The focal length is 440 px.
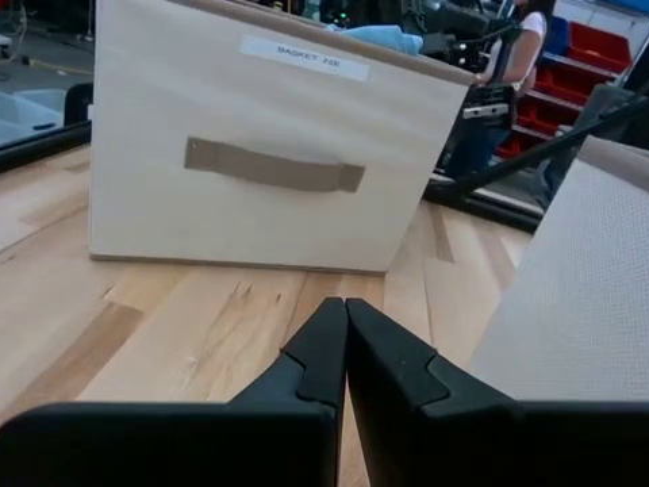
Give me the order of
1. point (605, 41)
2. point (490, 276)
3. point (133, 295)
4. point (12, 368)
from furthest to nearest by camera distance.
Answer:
point (605, 41)
point (490, 276)
point (133, 295)
point (12, 368)

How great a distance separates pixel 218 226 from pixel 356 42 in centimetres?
18.2

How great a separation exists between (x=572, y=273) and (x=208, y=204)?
10.42 inches

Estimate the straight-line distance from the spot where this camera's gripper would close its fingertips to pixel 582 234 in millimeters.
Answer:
146

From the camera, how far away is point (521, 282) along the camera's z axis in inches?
9.73

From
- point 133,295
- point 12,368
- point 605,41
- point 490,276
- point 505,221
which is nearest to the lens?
point 12,368

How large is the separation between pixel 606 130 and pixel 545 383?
0.596 metres

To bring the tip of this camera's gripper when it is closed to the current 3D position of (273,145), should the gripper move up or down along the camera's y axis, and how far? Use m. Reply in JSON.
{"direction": "up", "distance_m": 0.097}

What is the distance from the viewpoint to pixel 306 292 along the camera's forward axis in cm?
40.1

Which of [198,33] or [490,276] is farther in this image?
[490,276]

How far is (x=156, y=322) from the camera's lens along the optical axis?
0.314 meters

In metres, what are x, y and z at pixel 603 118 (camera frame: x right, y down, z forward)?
(0.414, -0.186, 0.671)

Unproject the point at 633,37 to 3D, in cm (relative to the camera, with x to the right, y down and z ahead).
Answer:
(324.8, -217.4, 477.5)

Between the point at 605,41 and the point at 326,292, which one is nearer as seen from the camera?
the point at 326,292

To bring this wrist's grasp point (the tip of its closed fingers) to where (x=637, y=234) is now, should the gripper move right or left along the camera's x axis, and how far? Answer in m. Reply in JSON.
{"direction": "right", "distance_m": 0.114}

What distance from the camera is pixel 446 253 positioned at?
569mm

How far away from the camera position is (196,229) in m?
0.370

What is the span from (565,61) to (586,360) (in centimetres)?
568.0

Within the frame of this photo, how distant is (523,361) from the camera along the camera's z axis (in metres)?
0.237

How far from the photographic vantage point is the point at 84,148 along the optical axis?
554 millimetres

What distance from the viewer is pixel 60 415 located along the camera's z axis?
0.114ft

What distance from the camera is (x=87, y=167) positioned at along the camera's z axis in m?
0.502

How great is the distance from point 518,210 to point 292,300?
0.560m

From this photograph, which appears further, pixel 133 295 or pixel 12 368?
pixel 133 295

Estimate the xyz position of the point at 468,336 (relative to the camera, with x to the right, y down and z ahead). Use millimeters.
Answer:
(134, 87, 415)

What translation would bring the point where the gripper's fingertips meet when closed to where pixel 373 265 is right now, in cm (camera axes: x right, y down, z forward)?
(4.6, 0.3, 34.9)

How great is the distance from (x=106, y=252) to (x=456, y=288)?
0.359 metres
